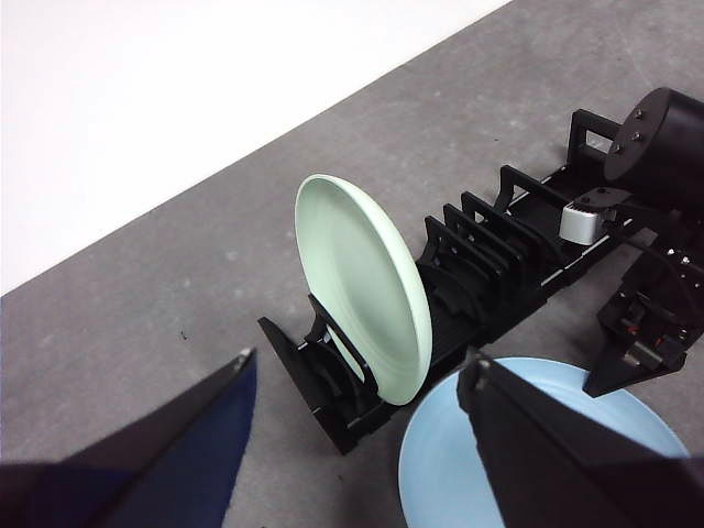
### Measure the straight-line distance from the spot at 331,213 to the green plate at 359,281. Measure in millimeters.
about 65mm

### What distance separates the green plate at 359,281 from the camera, in millimeters?
about 452mm

### Depth estimate for the rack at 484,253, please. Measure in millimeters.
about 450mm

### distance from the rack at 484,253 to the blue plate at 451,466, in millimeters?
about 184mm

### Find the distance between the blue plate at 451,466 and the camera. Measure in millimeters.
about 409mm

